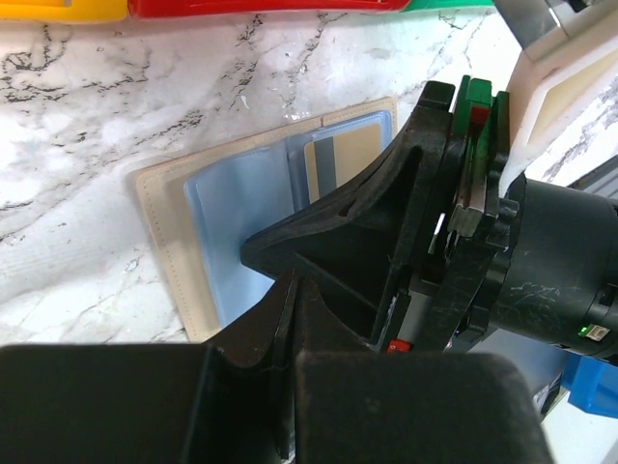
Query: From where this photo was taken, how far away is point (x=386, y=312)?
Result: approximately 149 mm
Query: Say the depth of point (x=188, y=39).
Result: approximately 155 mm
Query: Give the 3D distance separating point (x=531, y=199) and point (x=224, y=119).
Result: approximately 132 mm
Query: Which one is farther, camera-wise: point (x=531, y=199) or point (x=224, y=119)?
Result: point (x=224, y=119)
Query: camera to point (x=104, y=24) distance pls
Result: approximately 137 mm
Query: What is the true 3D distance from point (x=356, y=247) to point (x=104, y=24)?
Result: approximately 127 mm
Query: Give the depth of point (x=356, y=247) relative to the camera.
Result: approximately 156 mm
